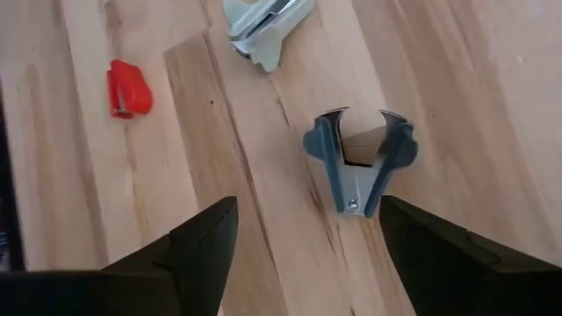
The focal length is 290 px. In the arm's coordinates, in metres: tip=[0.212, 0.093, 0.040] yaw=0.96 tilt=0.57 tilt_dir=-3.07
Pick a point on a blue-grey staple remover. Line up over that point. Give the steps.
Blue-grey staple remover: pixel (355, 186)
Spot straight below the gripper: (338, 199)
Offset right in the picture: about 0.008 m
Offset up in the picture: about 0.007 m
Picture right, in the arm's axes = (cos(yaw), sin(yaw)) = (cos(0.96), sin(0.96)) = (0.574, 0.819)
Picture up, in the arm's axes = (-sin(yaw), cos(yaw)) = (-0.819, 0.574)
Move = offset right * picture right + offset up * picture up = 0.008 * (0.574, 0.819) + 0.007 * (-0.819, 0.574) = (-0.001, 0.011) m
New position = tip + move = (0.212, 0.093) + (-0.001, 0.011) = (0.211, 0.104) m
Length of the move = sqrt((-0.001)^2 + 0.011^2) = 0.011 m
Lined up before moving (within 0.02 m)? 0.011 < 0.02, so yes
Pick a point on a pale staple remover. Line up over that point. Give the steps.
Pale staple remover: pixel (262, 25)
Spot straight below the gripper: (338, 199)
Offset right in the picture: about -0.037 m
Offset up in the picture: about 0.094 m
Picture right, in the arm's axes = (cos(yaw), sin(yaw)) = (cos(0.96), sin(0.96)) = (0.574, 0.819)
Picture up, in the arm's axes = (-sin(yaw), cos(yaw)) = (-0.819, 0.574)
Move = offset right * picture right + offset up * picture up = -0.037 * (0.574, 0.819) + 0.094 * (-0.819, 0.574) = (-0.098, 0.024) m
New position = tip + move = (0.212, 0.093) + (-0.098, 0.024) = (0.114, 0.117) m
Length of the move = sqrt((-0.098)^2 + 0.024^2) = 0.101 m
Lined up before moving (within 0.02 m)? 0.101 >= 0.02, so no
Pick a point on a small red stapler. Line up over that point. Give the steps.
Small red stapler: pixel (127, 88)
Spot straight below the gripper: (338, 199)
Offset right in the picture: about -0.144 m
Offset up in the picture: about 0.074 m
Picture right, in the arm's axes = (cos(yaw), sin(yaw)) = (cos(0.96), sin(0.96)) = (0.574, 0.819)
Picture up, in the arm's axes = (-sin(yaw), cos(yaw)) = (-0.819, 0.574)
Move = offset right * picture right + offset up * picture up = -0.144 * (0.574, 0.819) + 0.074 * (-0.819, 0.574) = (-0.143, -0.075) m
New position = tip + move = (0.212, 0.093) + (-0.143, -0.075) = (0.069, 0.018) m
Length of the move = sqrt((-0.143)^2 + (-0.075)^2) = 0.161 m
Lined up before moving (within 0.02 m)? 0.161 >= 0.02, so no
